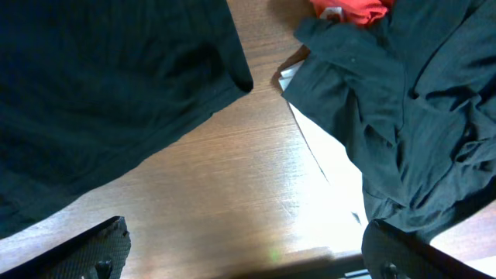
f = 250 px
### Facing the same way as the lens, would the grey garment at x=393, y=84 be off to your left or right?
Right

### Would the centre of the photo get closer to the red garment at x=362, y=11 if the red garment at x=362, y=11 were nudged slightly leftward?
Yes

### Suppose two grippers wait at opposite side edges of the image. Which one, left or right, has the shorter reach to the grey garment at x=393, y=84?
Right

